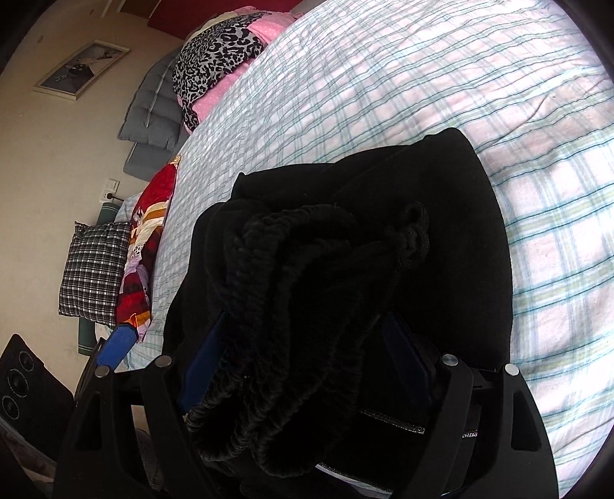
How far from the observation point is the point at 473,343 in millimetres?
82

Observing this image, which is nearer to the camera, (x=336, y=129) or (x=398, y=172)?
(x=398, y=172)

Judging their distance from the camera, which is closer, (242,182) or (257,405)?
(257,405)

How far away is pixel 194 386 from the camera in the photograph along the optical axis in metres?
0.065

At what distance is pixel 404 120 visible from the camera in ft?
0.562

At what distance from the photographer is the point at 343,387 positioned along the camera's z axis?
3.94 inches

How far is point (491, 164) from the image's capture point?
0.108 metres

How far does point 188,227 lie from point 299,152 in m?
0.351

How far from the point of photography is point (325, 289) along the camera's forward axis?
10.3 cm

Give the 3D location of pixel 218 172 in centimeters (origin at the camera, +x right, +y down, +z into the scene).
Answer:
(-18.4, -16.9, 46.0)

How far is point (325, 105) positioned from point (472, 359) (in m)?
0.302

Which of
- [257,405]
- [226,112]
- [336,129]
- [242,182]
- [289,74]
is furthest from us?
[226,112]

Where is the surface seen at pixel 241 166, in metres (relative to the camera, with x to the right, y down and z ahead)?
(-0.111, -0.151, 0.388)

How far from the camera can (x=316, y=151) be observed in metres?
0.249

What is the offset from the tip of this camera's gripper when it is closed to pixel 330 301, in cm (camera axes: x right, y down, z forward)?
(1.0, -1.5, -2.7)

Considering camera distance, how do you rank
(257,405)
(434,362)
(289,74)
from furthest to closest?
(289,74) → (257,405) → (434,362)

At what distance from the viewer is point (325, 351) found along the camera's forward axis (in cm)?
9.8

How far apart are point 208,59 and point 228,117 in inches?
22.37

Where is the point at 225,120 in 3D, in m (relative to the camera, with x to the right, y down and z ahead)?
(-0.220, -0.366, 0.560)

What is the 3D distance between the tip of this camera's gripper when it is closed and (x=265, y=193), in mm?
157

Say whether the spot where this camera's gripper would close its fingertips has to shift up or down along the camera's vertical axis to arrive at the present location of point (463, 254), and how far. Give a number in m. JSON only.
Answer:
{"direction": "up", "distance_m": 0.035}

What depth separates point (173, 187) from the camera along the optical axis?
2.389ft

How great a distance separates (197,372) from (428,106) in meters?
0.237

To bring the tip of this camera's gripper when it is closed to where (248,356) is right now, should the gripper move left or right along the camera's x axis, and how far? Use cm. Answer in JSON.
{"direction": "left", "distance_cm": 2.7}

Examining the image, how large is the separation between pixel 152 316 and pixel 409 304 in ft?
2.199

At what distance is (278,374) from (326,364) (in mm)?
22

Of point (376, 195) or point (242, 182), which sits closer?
point (376, 195)
